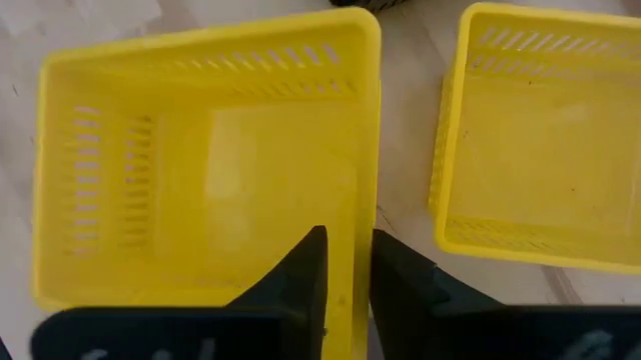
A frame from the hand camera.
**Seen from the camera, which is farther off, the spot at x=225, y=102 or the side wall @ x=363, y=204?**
I think the spot at x=225, y=102.

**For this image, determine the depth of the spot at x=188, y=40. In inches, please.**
Estimated at 4.5 inches.

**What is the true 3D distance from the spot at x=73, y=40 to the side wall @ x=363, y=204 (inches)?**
Around 9.0 inches, point to point.

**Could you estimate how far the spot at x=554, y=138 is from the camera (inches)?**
The spot at x=554, y=138 sits about 8.1 inches away.

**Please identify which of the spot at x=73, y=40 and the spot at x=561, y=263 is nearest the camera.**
Closer: the spot at x=561, y=263

